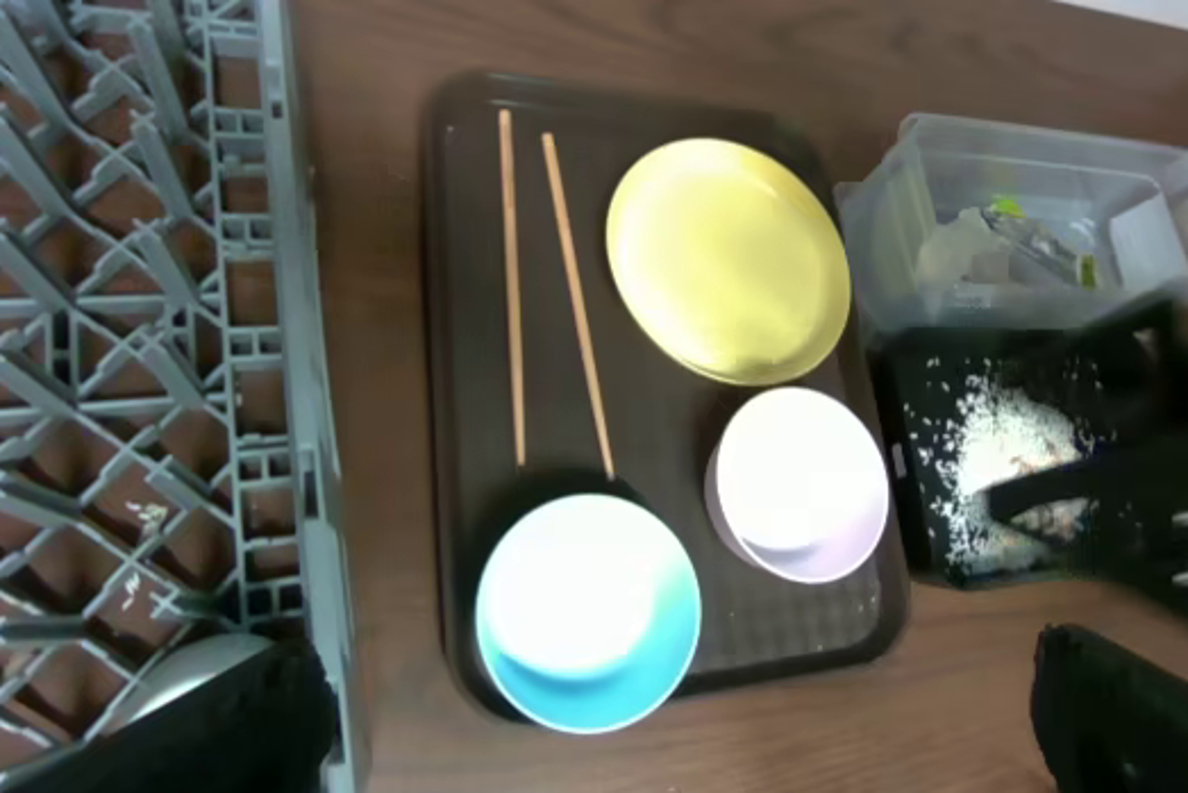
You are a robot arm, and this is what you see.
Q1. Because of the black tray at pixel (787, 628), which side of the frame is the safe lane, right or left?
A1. Left

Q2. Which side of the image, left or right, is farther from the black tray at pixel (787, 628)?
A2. Left

